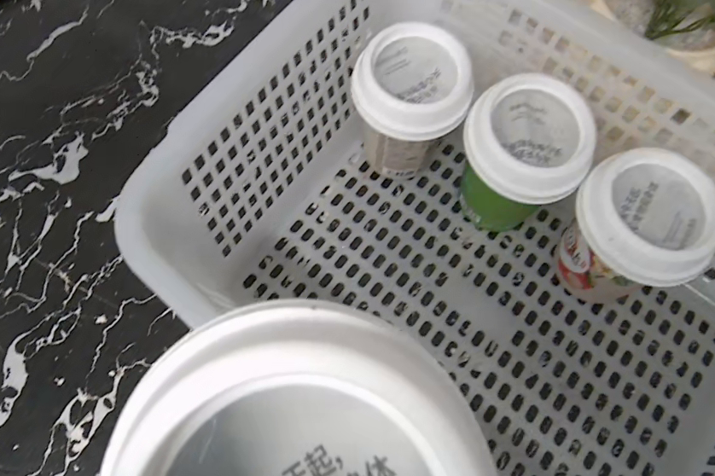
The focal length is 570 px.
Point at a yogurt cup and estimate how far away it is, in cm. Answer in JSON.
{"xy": [646, 229], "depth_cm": 30.3}
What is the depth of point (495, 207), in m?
0.349
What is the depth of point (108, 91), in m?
0.436
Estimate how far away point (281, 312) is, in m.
0.093
